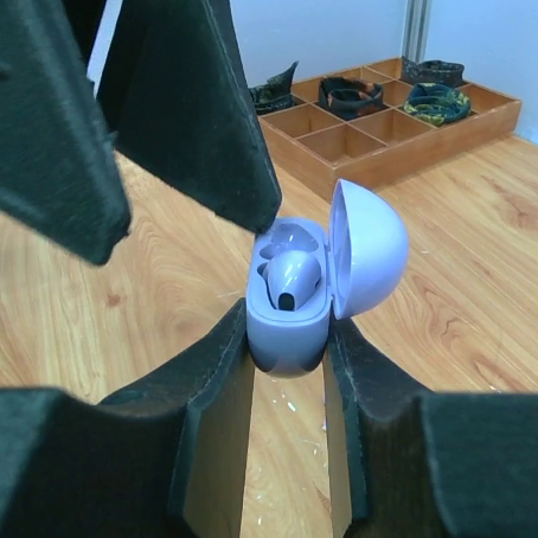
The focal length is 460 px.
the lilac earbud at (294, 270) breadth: 0.014 m
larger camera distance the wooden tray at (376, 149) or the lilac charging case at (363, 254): The wooden tray
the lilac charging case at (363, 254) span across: 0.047 m
